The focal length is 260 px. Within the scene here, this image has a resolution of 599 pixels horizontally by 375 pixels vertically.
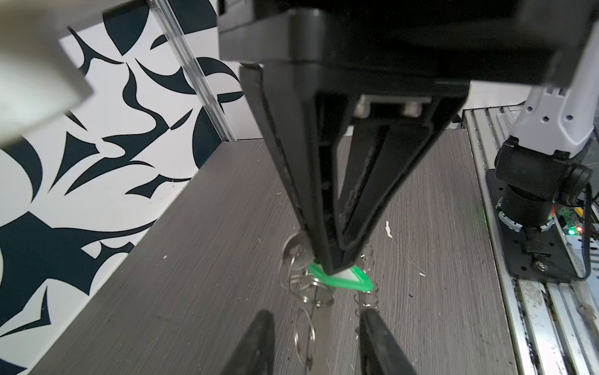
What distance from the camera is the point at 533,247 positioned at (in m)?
0.34

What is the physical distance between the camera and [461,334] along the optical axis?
0.31 meters

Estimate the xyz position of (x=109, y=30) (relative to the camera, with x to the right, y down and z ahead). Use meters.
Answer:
(-0.429, -0.334, 0.596)

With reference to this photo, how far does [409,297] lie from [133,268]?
0.55 meters

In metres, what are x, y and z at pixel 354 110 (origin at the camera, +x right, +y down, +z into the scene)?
(0.014, -0.018, 0.062)

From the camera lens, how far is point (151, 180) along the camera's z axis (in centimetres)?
69.2

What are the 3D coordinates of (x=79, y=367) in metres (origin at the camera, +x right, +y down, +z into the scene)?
(-0.353, 0.270, 0.447)

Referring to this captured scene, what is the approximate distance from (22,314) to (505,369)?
74.4 cm

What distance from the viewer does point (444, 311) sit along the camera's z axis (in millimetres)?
335

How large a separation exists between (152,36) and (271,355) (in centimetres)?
82.7

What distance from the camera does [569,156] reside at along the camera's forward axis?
0.26m

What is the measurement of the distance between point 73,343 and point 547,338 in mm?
716

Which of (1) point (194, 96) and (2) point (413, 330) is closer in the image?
(2) point (413, 330)

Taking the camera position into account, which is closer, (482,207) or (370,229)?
(370,229)

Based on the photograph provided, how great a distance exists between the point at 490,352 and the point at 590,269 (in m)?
0.16

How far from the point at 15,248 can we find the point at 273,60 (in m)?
0.65

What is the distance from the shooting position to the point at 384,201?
3.90 inches

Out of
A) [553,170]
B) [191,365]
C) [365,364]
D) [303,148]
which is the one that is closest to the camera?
[303,148]

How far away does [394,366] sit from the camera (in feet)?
0.23

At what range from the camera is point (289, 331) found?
1.244 ft

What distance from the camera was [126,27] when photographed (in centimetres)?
62.6

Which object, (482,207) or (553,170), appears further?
(482,207)

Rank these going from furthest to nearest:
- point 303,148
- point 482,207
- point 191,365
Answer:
point 482,207
point 191,365
point 303,148
